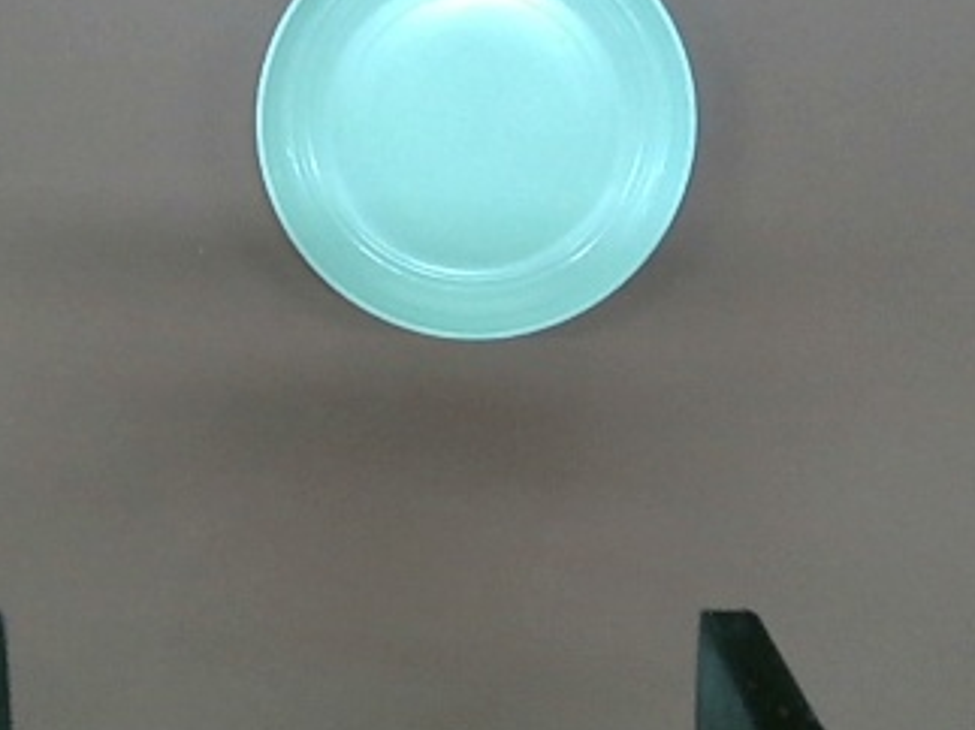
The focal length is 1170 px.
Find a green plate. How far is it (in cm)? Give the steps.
Location: (475, 88)
Edge pixels: (258, 122), (695, 122)
Span in pixels = 695 − 258 = 437 px
Physical span ≈ 19.7 cm
Depth = focal length × physical span / span in pixels = 1170 × 19.7 / 437 = 52.7 cm
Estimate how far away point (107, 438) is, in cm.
57.6
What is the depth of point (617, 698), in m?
0.599
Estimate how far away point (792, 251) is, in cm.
56.0
